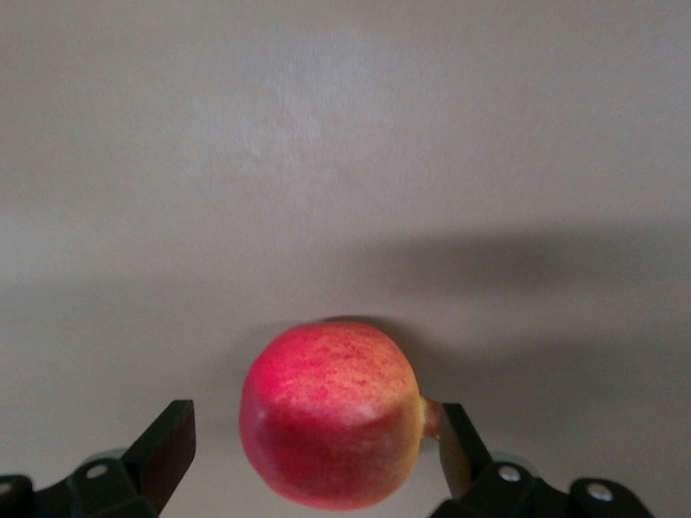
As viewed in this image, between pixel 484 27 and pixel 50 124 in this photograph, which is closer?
pixel 484 27

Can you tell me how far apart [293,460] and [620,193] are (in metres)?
0.18

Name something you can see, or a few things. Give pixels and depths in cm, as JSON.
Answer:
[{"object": "red fruit", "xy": [329, 416], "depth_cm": 15.5}]

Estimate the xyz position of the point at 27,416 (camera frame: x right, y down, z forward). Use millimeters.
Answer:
(-200, 97, 258)

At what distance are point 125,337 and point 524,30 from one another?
0.26 m

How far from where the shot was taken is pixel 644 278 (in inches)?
7.39

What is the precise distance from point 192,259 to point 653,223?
0.731 feet

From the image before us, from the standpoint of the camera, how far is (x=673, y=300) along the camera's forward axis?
0.19 metres

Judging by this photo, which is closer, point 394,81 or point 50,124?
point 394,81

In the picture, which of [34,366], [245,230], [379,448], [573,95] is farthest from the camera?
[34,366]

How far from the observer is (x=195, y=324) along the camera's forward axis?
0.23 metres

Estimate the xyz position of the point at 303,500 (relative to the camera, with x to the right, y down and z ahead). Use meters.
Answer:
(-0.017, 0.093, 0.160)

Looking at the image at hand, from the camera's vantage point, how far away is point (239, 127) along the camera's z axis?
208 millimetres

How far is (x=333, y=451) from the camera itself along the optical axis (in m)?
0.15

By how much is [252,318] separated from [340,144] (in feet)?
0.33

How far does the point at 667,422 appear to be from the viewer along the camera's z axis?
19.6 cm

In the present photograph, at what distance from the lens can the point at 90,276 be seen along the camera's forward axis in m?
0.23

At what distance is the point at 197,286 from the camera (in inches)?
8.84
